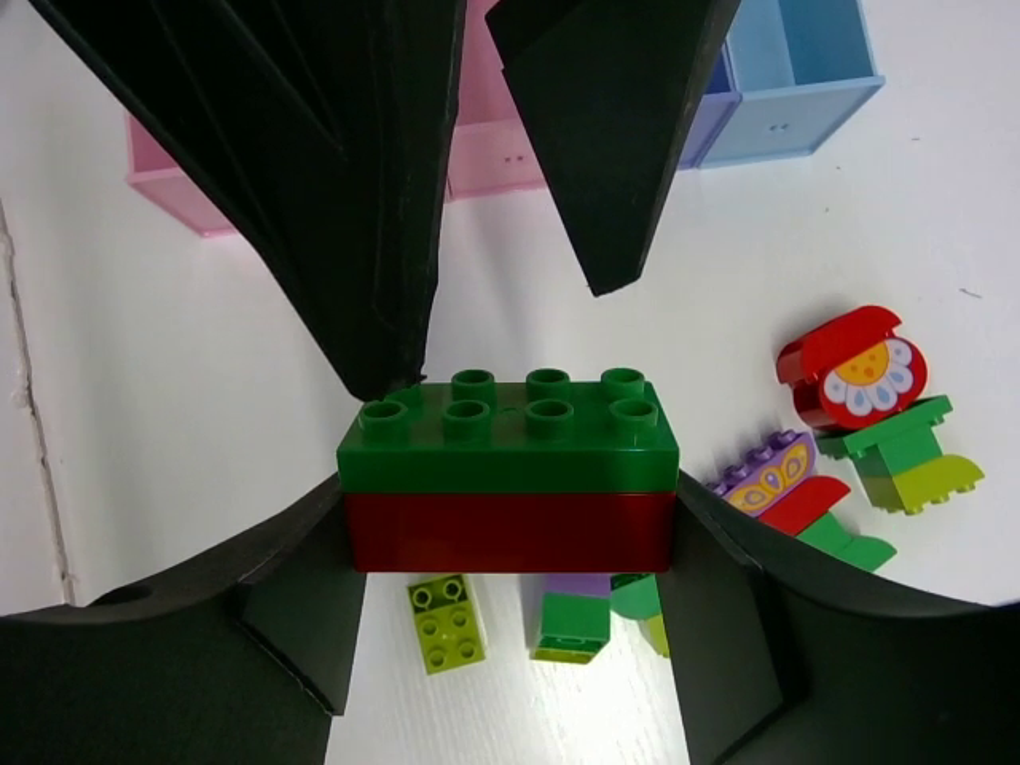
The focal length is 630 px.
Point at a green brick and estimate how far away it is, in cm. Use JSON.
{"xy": [547, 434], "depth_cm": 11.6}
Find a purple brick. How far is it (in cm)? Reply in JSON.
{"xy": [593, 585], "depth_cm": 29.3}
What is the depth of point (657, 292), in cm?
36.8
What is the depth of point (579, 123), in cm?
15.0
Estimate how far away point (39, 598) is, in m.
0.333
